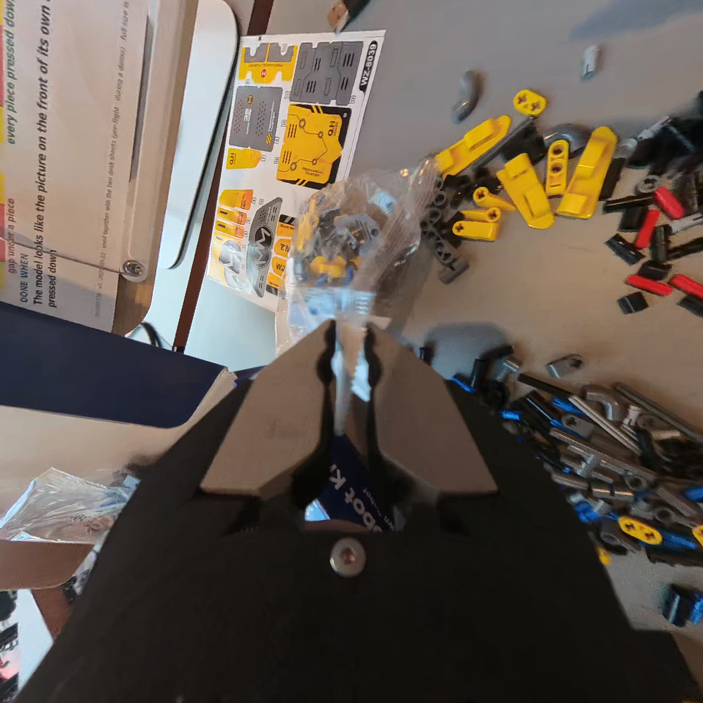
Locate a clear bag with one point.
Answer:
(342, 235)

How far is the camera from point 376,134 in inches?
7.43

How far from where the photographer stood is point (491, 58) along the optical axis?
155mm

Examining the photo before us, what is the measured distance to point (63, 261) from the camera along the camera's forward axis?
0.199 meters

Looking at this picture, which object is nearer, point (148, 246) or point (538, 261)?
point (538, 261)

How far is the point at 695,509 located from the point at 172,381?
0.270 m

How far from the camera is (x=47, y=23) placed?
153 millimetres

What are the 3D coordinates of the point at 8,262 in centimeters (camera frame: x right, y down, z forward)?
(-21.9, -5.7, 18.9)

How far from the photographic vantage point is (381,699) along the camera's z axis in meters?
0.037

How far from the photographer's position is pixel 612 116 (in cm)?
13.6

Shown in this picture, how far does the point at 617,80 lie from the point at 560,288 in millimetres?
93

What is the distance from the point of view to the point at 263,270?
25.0 centimetres

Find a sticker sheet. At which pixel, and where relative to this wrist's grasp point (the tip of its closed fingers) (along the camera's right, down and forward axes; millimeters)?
[304, 114], offset (-33, -155, 59)

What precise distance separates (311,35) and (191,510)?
28.5cm

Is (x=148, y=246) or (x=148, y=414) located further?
(x=148, y=246)

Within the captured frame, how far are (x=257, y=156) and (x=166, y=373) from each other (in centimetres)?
18.5

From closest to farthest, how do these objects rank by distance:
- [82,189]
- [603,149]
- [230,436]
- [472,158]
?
[230,436] < [603,149] < [472,158] < [82,189]

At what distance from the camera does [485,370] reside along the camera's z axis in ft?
0.568

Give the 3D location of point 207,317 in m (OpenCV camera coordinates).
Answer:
(-0.143, -0.033, 0.293)
